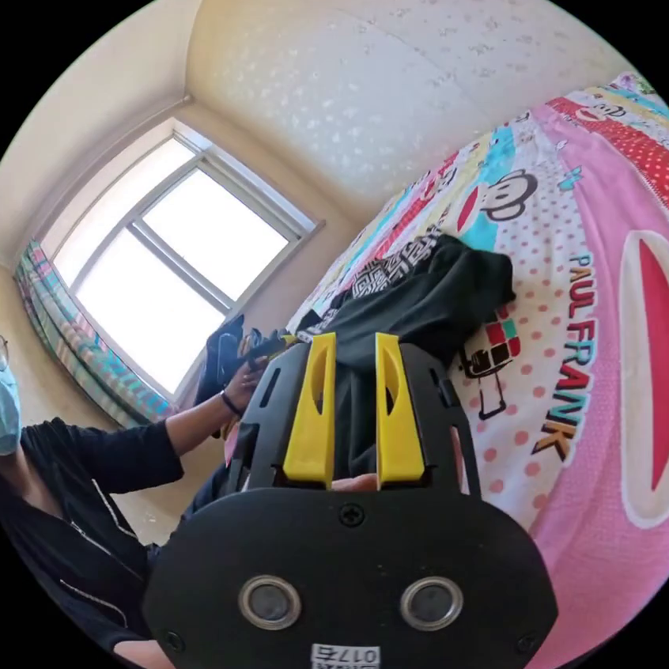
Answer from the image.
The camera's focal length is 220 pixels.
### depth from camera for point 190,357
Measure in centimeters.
Approximately 139 cm.

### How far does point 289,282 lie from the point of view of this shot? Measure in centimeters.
Roughly 153 cm.

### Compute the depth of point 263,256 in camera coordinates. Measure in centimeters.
The depth is 166 cm.

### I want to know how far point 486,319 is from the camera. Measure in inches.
Looks like 6 in.

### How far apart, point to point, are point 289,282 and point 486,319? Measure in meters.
Close to 1.48 m.

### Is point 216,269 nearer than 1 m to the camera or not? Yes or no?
No.

